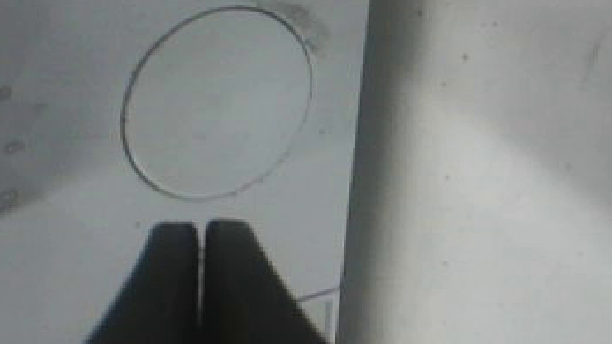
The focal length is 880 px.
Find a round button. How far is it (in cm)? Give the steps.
Position in the image: (214, 104)
Edge pixels: (142, 179), (293, 28)
Size in the image = sqrt((293 - 142)^2 + (179 - 28)^2) = 214 px
Actual size ≈ 3.6 cm
Distance from the camera = focal length * actual size / size in the image = 880 * 3.6 / 214 = 14.8 cm
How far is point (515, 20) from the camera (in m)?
0.15
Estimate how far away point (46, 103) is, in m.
0.14
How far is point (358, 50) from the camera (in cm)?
15.8
